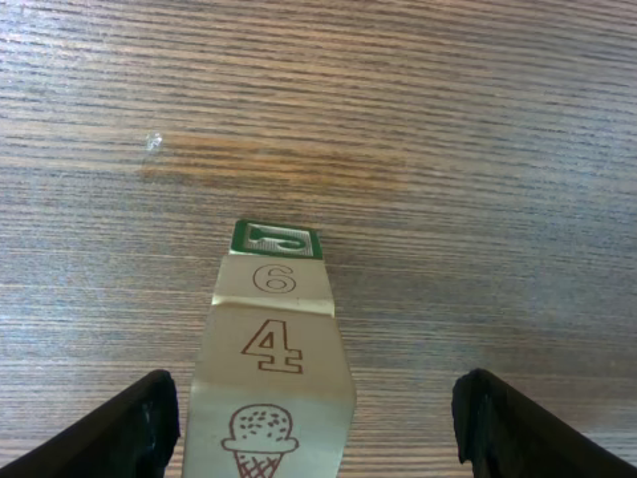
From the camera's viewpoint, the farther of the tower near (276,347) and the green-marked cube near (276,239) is the green-marked cube.
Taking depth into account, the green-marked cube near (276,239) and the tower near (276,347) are 6.2 cm apart.
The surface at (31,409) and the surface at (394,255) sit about 16.5 cm from each other.
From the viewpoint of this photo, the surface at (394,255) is 16.9 cm away.
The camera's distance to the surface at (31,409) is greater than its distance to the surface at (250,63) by 4.2 cm.
